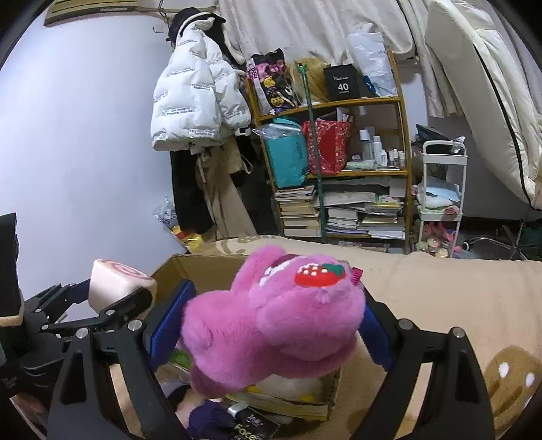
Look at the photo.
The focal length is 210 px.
Q: What distance separates the surface at (213, 102) from the camera? Measure in centimeters.
A: 72.0 centimeters
Q: please estimate depth for the surface at (277, 175)
Measure in centimeters.
A: 98.6 centimeters
Q: How far away does the surface at (380, 228) sit from the point where this was shot? Measure in centimeters.
A: 93.7 centimeters
